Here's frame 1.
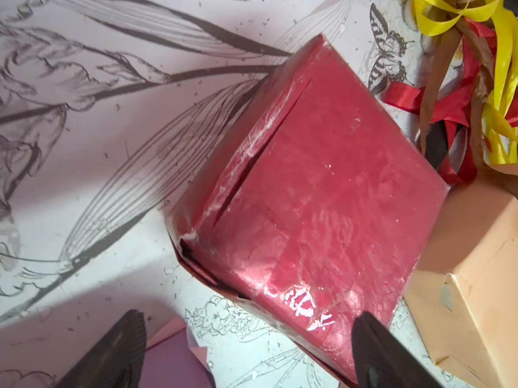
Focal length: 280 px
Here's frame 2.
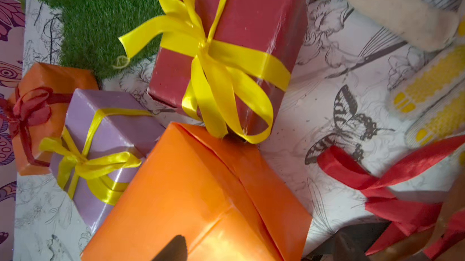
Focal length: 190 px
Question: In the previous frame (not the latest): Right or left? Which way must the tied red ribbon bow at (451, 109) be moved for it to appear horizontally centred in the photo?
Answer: left

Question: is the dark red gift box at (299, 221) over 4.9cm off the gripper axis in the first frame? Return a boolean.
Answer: false

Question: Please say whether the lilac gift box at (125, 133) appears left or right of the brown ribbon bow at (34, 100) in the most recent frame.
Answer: right

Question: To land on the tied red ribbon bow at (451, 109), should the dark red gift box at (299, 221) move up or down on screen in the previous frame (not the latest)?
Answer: up

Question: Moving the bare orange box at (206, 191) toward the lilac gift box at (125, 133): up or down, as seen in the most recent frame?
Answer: up

